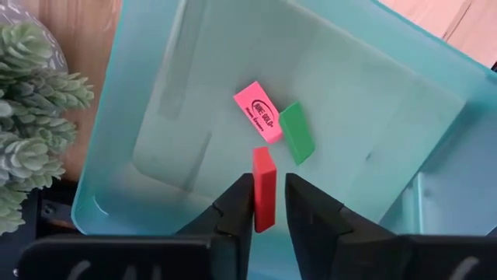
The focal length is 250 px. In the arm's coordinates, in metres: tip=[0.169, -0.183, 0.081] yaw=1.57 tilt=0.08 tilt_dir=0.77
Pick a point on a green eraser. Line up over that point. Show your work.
Green eraser: pixel (292, 120)
Spot straight below the gripper: (257, 120)
Offset right in the picture ≈ 0.026 m
Offset up in the picture ≈ 0.000 m
Picture right, in the arm's axes = (cos(yaw), sin(yaw)) = (cos(1.57), sin(1.57)) = (0.001, 1.000)
Picture up, in the arm's axes = (-sin(yaw), cos(yaw)) = (-1.000, 0.001)
Move = offset right × picture right + offset up × picture up = 0.026 × (0.001, 1.000) + 0.000 × (-1.000, 0.001) = (0.000, 0.026) m
New position = tip + move = (0.169, -0.183) + (0.000, 0.026) = (0.169, -0.157) m
Length of the move = √(0.000² + 0.026²) = 0.026 m
Lined up before the move (within 0.02 m)? 0.026 ≥ 0.02, so no
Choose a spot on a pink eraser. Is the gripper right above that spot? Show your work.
Pink eraser: pixel (252, 100)
Spot straight below the gripper: (257, 120)
Offset right in the picture ≈ -0.004 m
Offset up in the picture ≈ 0.016 m
Picture right, in the arm's axes = (cos(yaw), sin(yaw)) = (cos(1.57), sin(1.57)) = (0.001, 1.000)
Picture up, in the arm's axes = (-sin(yaw), cos(yaw)) = (-1.000, 0.001)
Move = offset right × picture right + offset up × picture up = -0.004 × (0.001, 1.000) + 0.016 × (-1.000, 0.001) = (-0.016, -0.004) m
New position = tip + move = (0.169, -0.183) + (-0.016, -0.004) = (0.153, -0.187) m
Length of the move = √((-0.016)² + (-0.004)²) = 0.016 m
Lined up (within 0.02 m)? 0.016 < 0.02, so yes
